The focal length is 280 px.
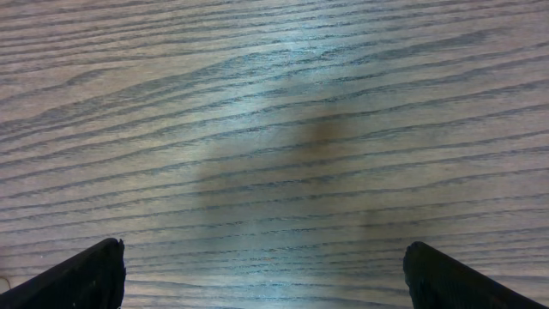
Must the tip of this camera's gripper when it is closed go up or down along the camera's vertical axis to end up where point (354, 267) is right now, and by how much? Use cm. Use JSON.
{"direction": "down", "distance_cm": 2.7}

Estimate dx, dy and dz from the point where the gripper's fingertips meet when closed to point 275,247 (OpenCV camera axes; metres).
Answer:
(0.002, 0.017, 0.058)

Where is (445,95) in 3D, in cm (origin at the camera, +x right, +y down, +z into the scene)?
(8.2, -2.7, 13.1)

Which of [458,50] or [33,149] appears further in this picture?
[33,149]

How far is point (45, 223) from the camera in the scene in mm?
165

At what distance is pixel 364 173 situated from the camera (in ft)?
0.463

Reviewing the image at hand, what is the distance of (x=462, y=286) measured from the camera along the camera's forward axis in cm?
6.8

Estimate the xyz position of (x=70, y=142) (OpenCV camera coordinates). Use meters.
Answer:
(-0.113, -0.006, 0.154)

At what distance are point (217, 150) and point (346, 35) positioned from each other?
0.086 metres

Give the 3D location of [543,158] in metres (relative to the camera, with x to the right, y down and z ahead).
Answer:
(0.129, 0.002, 0.132)

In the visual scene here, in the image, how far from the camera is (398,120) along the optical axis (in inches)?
5.32

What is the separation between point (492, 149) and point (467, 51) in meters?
0.049

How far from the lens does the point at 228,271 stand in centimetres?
15.8

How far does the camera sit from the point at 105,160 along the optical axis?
6.07 inches

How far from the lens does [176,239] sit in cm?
15.8

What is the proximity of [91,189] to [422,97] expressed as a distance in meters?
0.183

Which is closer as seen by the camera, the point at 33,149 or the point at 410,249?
the point at 410,249

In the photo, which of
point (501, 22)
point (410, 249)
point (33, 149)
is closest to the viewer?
point (410, 249)

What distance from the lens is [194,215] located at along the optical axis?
15.4cm

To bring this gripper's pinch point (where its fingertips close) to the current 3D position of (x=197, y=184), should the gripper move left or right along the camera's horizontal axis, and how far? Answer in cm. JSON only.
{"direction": "left", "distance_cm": 4.0}

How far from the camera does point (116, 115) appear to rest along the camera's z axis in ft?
0.489

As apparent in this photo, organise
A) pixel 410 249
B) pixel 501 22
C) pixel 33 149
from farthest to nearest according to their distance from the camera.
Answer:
1. pixel 33 149
2. pixel 501 22
3. pixel 410 249

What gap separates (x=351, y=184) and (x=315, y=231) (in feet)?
0.103

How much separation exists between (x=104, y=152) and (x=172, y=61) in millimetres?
64

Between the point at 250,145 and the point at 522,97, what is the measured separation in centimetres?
13.1

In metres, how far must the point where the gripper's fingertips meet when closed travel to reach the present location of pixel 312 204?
0.057

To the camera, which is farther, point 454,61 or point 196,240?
point 196,240
